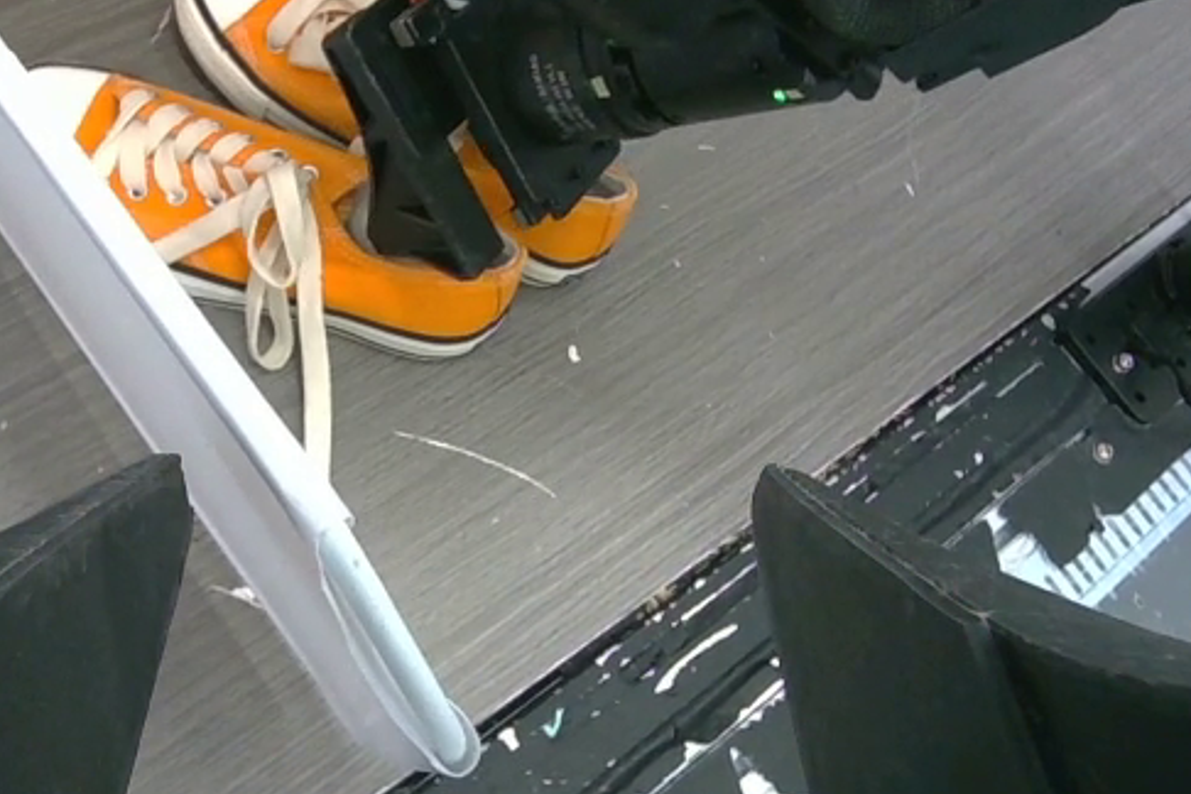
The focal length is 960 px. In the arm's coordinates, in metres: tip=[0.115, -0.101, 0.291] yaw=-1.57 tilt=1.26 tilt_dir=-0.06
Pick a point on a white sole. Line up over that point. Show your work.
White sole: at (442, 346)
Going straight down, the gripper lands at: (350, 644)
Gap right in the image ≈ 0.034 m
Gap up in the image ≈ 0.132 m
Image right, in the arm's axes = (cos(yaw), sin(yaw)) = (cos(-1.57), sin(-1.57)) = (0.001, -1.000)
Image up, in the arm's axes = (-sin(yaw), cos(yaw)) = (1.000, 0.001)
Move = gap right × image right + gap up × image up = 0.034 × (0.001, -1.000) + 0.132 × (1.000, 0.001) = (0.132, -0.034) m
Goal = tip + move = (0.115, -0.101) + (0.132, -0.034) = (0.247, -0.135) m
Length of the move = √(0.132² + (-0.034)²) = 0.136 m
Lined up already (within 0.02 m)? 0.136 ≥ 0.02, so no
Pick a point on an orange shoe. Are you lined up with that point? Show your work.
Orange shoe: at (256, 11)
Going straight down, the gripper lands at: (350, 644)
Gap right in the image ≈ -0.064 m
Gap up in the image ≈ 0.286 m
Image right, in the arm's axes = (cos(yaw), sin(yaw)) = (cos(-1.57), sin(-1.57)) = (0.001, -1.000)
Image up, in the arm's axes = (-sin(yaw), cos(yaw)) = (1.000, 0.001)
Move = gap right × image right + gap up × image up = -0.064 × (0.001, -1.000) + 0.286 × (1.000, 0.001) = (0.286, 0.064) m
Goal = tip + move = (0.115, -0.101) + (0.286, 0.064) = (0.401, -0.037) m
Length of the move = √(0.286² + 0.064²) = 0.293 m
Lined up (within 0.02 m)? 0.293 ≥ 0.02, so no
